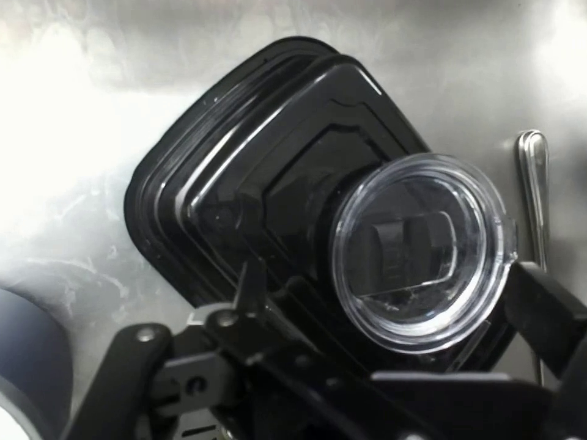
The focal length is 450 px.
(1) Estimate the distance between the camera and the lid at <422, 251>. Measure in metres. Round it. Leave out the unit.
Solution: 0.21
(2) Say which is more distant from the camera: the point at <55, 339> or the point at <367, 46>.
Solution: point at <367, 46>
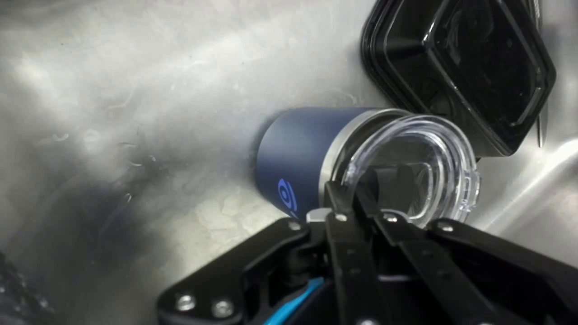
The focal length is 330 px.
(3) Estimate the distance between the camera and the smooth matt cup at <297, 147>. Measure in metres. Round it. Leave out the unit.
Solution: 0.21
(4) Say which is more distant from the camera: the lid at <416, 167> or the point at <504, 192>.
Solution: point at <504, 192>
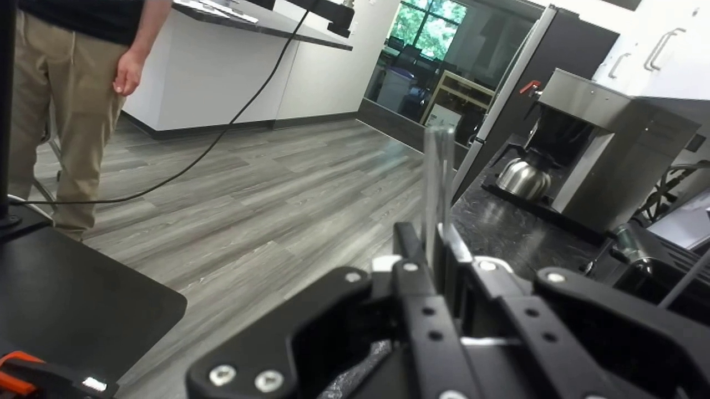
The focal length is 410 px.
(5) Estimate the distance between the camera and the coffee maker at <647, 149>. Measure in metres. Round it. Leave out the unit.
Solution: 1.16
(6) Say which is more distant from the camera: the point at <156, 372> or the point at <260, 276>.
Solution: point at <260, 276>
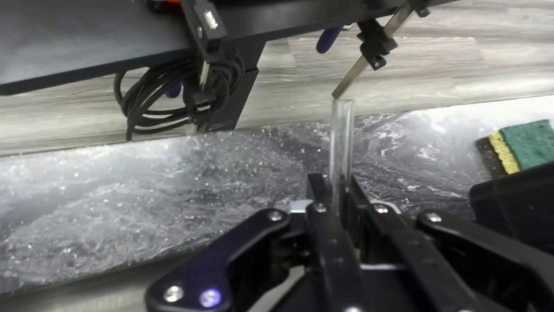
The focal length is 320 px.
(7) Estimate the distance between the camera and the point at <522, 158>. Measure in metres. Round it. Leave out the unit.
Solution: 0.33
(8) Say which is more distant from the camera: the point at <61, 17> or the metal sink at <108, 294>.
Solution: metal sink at <108, 294>
